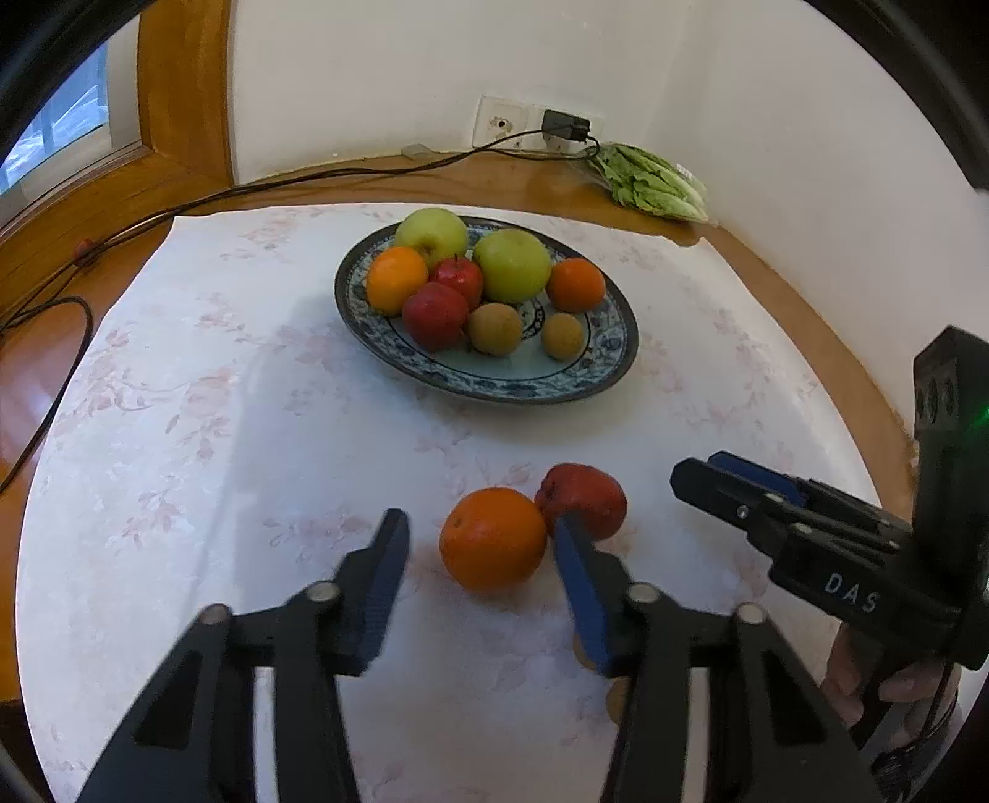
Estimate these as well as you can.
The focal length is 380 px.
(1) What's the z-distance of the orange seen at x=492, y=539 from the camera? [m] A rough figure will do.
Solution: approximately 0.11 metres
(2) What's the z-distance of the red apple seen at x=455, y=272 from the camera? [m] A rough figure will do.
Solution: approximately 0.18 metres
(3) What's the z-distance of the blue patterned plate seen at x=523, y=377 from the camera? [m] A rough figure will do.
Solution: approximately 0.19 metres
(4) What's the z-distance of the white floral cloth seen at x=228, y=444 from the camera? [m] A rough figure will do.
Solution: approximately 0.14 metres
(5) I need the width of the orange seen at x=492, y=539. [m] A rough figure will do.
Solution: approximately 0.03 metres
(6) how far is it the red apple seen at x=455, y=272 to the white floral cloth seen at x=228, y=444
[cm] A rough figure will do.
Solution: approximately 14 centimetres
